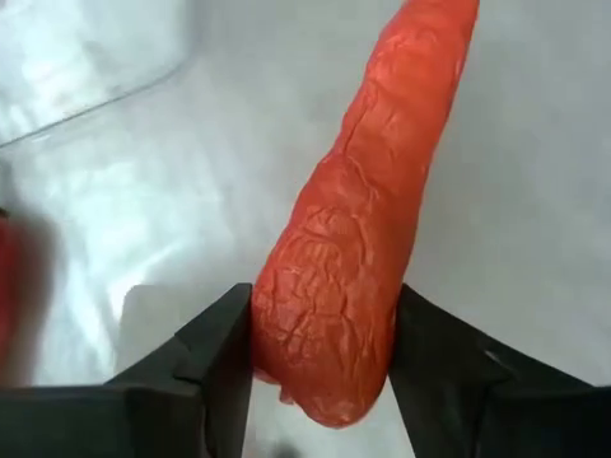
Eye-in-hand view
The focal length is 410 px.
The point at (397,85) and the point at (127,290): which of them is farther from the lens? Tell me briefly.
Farther: the point at (127,290)
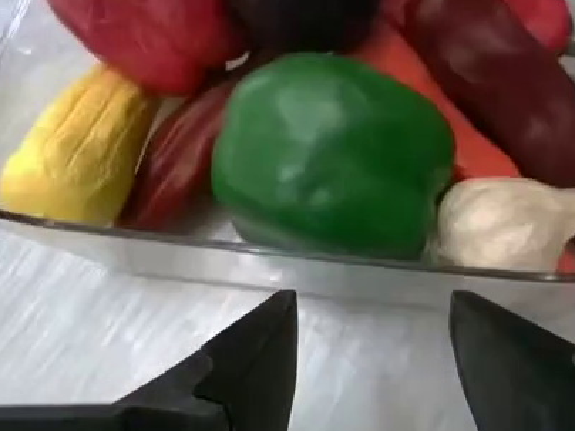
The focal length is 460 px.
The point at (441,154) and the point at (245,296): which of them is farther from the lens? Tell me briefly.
Farther: the point at (245,296)
